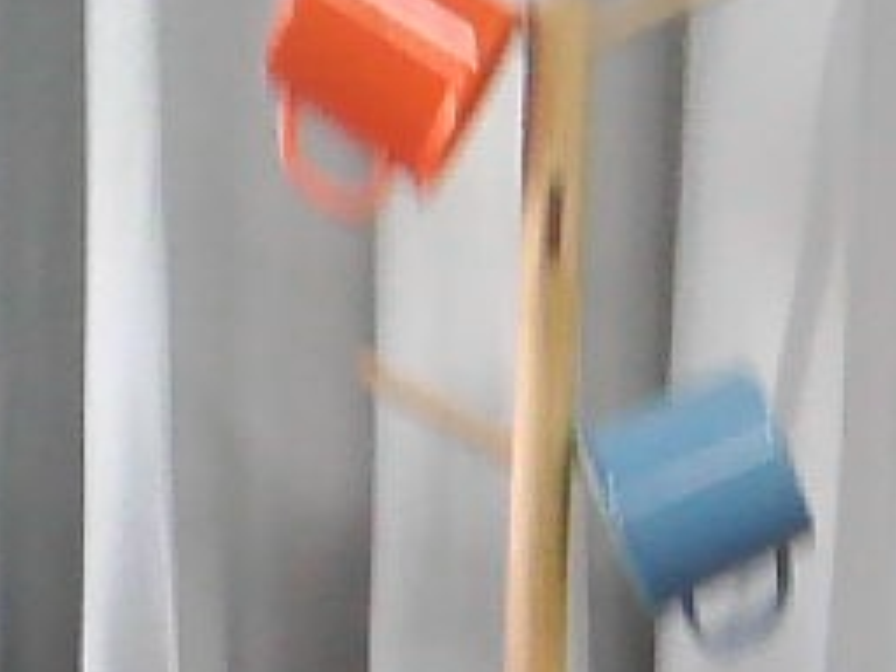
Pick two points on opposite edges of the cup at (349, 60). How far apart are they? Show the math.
Real span ≈ 7.3 cm
Edge pixels: (275, 17), (465, 128)
Span in the image = √((465 − 275)² + (128 − 17)²) = 220 px
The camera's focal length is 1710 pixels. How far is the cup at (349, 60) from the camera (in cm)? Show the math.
Distance = focal length × real span / span in the image = 1710 × 7.3 / 220 = 56.7 cm
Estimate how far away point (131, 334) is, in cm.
77.9
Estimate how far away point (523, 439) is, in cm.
60.2
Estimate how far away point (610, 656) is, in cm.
77.5
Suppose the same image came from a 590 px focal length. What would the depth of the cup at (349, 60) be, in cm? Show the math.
Distance = focal length × real span / span in the image = 590 × 7.3 / 220 = 19.6 cm
